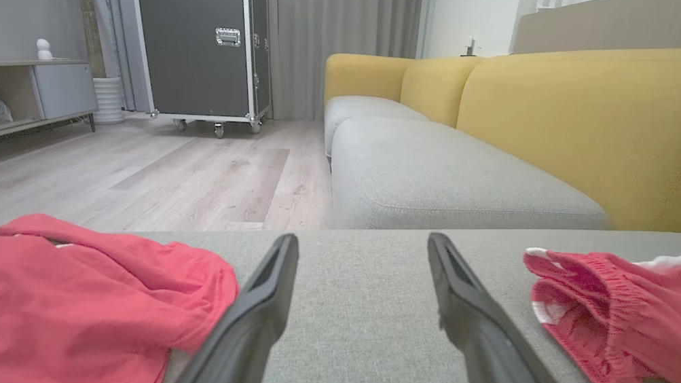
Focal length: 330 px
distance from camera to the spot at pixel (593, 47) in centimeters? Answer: approx. 119.4 cm
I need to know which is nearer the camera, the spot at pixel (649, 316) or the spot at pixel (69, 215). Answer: the spot at pixel (649, 316)
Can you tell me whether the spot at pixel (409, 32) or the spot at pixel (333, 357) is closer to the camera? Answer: the spot at pixel (333, 357)
